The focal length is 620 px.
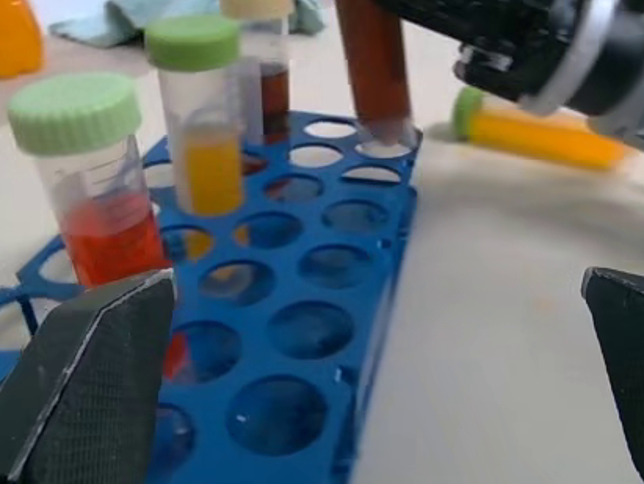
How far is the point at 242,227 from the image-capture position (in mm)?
252

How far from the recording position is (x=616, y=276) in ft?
0.308

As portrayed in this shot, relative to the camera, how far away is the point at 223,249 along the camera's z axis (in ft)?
0.773

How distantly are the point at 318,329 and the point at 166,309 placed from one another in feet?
0.362

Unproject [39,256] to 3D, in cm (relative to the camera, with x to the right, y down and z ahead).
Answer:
(-10.7, 0.5, 23.5)

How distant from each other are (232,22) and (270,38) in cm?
5.5

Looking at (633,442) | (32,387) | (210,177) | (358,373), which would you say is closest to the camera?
(32,387)

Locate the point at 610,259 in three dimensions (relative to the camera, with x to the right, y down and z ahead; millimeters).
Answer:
(138, 8, 294)

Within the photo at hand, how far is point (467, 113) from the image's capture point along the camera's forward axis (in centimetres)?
39.1

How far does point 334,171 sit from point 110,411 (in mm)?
219

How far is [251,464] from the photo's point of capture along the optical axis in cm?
15.4

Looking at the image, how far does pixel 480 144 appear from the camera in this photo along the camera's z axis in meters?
0.402

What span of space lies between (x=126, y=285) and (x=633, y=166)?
362mm

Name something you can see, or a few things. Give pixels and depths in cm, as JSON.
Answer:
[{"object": "green cap", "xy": [466, 113], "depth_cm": 39.1}]

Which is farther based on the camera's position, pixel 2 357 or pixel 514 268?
pixel 514 268

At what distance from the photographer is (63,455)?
6.3 cm

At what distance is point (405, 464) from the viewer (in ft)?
0.668

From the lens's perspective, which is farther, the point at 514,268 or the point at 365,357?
the point at 514,268
